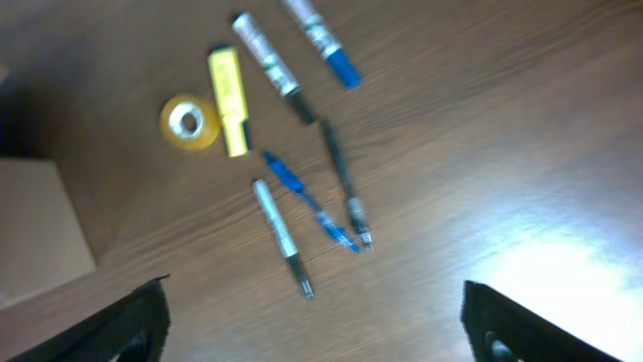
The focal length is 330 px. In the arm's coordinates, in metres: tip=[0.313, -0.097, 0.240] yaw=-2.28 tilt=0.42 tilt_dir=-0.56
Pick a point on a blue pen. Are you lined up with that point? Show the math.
Blue pen: at (336, 231)
Spot straight below the gripper: (336, 211)
Offset right in the image ≈ 0.000 m
Offset up in the image ≈ -0.021 m
Image right, in the arm's axes = (cos(yaw), sin(yaw)) = (cos(-2.28), sin(-2.28)) = (-0.651, -0.759)
Image up, in the arm's axes = (-sin(yaw), cos(yaw)) = (0.759, -0.651)
Move = offset right × image right + offset up × image up = 0.000 × (-0.651, -0.759) + (-0.021) × (0.759, -0.651) = (-0.016, 0.014) m
New position = tip + move = (0.313, -0.097) + (-0.016, 0.014) = (0.297, -0.083) m
Distance to move = √((-0.016)² + 0.014²) = 0.021 m
Lined up (within 0.02 m)? 0.021 ≥ 0.02, so no
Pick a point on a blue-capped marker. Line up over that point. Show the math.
Blue-capped marker: at (319, 35)
Spot straight below the gripper: (336, 211)
Offset right in the image ≈ -0.017 m
Offset up in the image ≈ 0.180 m
Image right, in the arm's axes = (cos(yaw), sin(yaw)) = (cos(-2.28), sin(-2.28)) = (-0.651, -0.759)
Image up, in the arm's axes = (-sin(yaw), cos(yaw)) = (0.759, -0.651)
Move = offset right × image right + offset up × image up = -0.017 × (-0.651, -0.759) + 0.180 × (0.759, -0.651) = (0.148, -0.104) m
New position = tip + move = (0.313, -0.097) + (0.148, -0.104) = (0.461, -0.201) m
Distance to move = √(0.148² + (-0.104)²) = 0.181 m
Already lined up (within 0.02 m)? 0.181 ≥ 0.02, so no
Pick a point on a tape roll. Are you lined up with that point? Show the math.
Tape roll: at (191, 127)
Spot straight below the gripper: (336, 211)
Offset right in the image ≈ -0.159 m
Offset up in the image ≈ 0.090 m
Image right, in the arm's axes = (cos(yaw), sin(yaw)) = (cos(-2.28), sin(-2.28)) = (-0.651, -0.759)
Image up, in the arm's axes = (-sin(yaw), cos(yaw)) = (0.759, -0.651)
Move = offset right × image right + offset up × image up = -0.159 × (-0.651, -0.759) + 0.090 × (0.759, -0.651) = (0.172, 0.062) m
New position = tip + move = (0.313, -0.097) + (0.172, 0.062) = (0.485, -0.035) m
Distance to move = √(0.172² + 0.062²) = 0.183 m
Lined up (within 0.02 m)? 0.183 ≥ 0.02, so no
